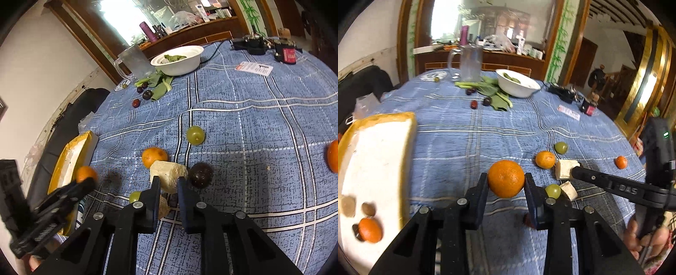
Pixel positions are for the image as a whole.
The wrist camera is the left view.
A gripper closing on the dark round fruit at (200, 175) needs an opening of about 1.0in.
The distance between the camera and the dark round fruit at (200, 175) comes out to 4.8in.
